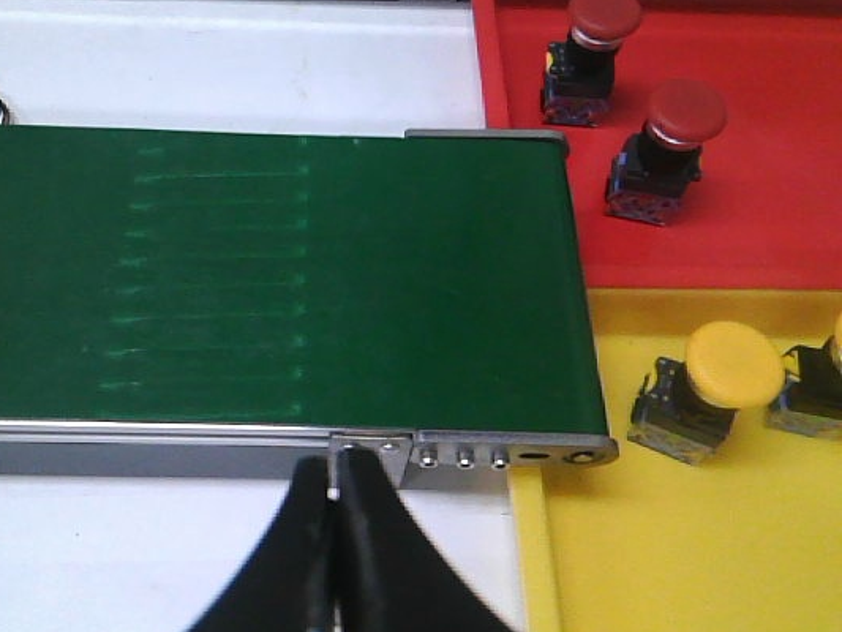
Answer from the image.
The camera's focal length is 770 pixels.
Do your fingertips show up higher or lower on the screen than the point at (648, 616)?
higher
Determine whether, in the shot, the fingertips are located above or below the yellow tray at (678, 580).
above
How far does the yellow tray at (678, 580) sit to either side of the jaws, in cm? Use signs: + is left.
-14.7
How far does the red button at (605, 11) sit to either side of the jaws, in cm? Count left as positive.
-14.0
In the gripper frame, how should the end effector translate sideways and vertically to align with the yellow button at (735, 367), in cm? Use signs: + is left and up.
-15.4, -5.8
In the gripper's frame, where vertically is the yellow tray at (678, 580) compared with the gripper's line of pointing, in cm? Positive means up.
-15.9
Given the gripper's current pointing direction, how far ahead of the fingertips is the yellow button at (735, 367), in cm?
17.3
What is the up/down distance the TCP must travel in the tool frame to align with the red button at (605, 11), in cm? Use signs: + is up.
+7.1
